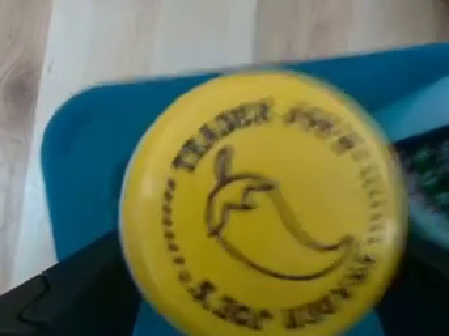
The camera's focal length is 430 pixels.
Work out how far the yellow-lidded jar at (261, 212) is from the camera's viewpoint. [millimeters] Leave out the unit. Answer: 70
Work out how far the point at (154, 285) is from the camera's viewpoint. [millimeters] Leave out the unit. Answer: 70
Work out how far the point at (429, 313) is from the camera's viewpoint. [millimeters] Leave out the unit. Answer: 78
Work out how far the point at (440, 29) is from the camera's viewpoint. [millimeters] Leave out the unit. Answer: 208
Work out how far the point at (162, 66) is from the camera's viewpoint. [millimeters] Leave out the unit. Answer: 182
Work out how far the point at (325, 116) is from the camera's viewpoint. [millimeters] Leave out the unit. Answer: 74
